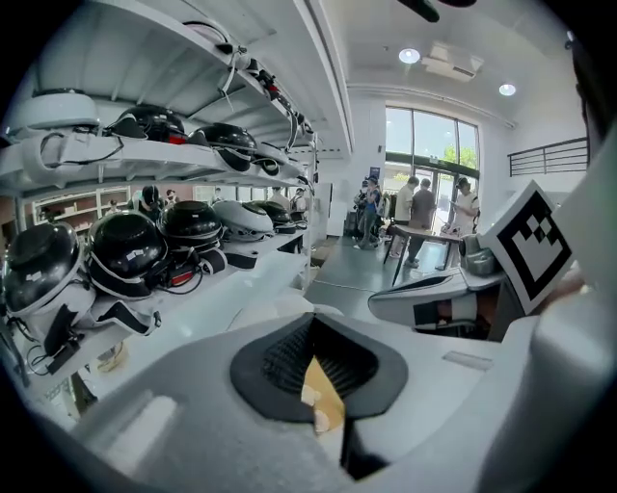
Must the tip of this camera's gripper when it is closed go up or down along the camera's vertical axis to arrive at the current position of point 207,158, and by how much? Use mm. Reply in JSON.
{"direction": "up", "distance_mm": 334}

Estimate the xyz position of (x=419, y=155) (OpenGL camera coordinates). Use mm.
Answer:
(3406, 2817, -3529)

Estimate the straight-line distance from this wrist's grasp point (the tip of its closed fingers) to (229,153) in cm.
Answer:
55.7

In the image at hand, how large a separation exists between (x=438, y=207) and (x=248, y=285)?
5.60 meters

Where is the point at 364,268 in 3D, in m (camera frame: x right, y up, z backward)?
(0.881, -0.393, -2.311)

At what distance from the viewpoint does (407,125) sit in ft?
10.86

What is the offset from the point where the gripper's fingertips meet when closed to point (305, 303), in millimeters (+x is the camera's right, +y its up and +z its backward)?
(-47, -301, -718)

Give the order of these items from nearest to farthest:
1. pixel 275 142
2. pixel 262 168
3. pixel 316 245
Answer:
pixel 262 168
pixel 275 142
pixel 316 245

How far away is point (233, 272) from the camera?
55.7 centimetres

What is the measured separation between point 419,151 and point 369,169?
1.90m

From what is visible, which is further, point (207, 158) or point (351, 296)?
point (351, 296)

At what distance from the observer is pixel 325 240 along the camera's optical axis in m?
3.96

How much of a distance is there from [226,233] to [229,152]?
506 mm

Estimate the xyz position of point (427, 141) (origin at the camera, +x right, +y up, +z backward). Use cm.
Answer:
(368.1, 330.3, -329.1)

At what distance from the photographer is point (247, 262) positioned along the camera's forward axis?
0.57m

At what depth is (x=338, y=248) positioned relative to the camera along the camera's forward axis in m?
3.25

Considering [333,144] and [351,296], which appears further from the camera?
[333,144]

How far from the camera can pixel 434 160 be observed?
3425 mm

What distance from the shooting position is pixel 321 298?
154.6 centimetres

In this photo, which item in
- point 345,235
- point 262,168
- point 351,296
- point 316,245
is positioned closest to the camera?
point 262,168

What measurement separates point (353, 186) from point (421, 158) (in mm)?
2510

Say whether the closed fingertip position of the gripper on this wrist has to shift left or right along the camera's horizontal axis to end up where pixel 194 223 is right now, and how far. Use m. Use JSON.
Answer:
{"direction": "left", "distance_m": 0.504}

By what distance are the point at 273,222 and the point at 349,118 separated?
268.2cm

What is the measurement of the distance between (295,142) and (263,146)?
0.56 meters

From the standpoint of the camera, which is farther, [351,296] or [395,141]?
[395,141]

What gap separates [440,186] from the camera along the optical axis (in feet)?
11.85

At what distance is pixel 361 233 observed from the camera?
13.109 ft
